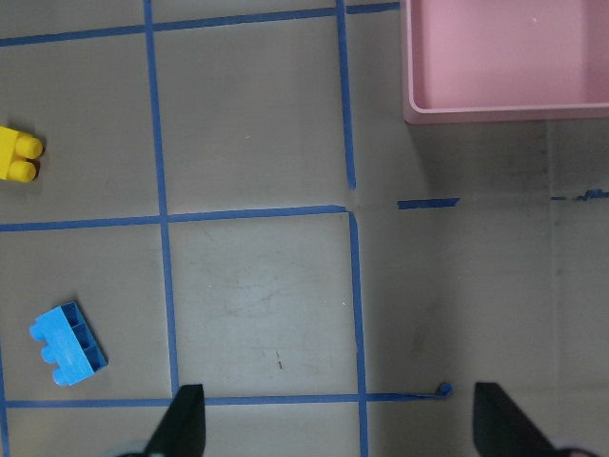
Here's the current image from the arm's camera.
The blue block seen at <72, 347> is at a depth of 54.3 centimeters.
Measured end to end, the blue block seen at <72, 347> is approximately 9.3 centimeters.
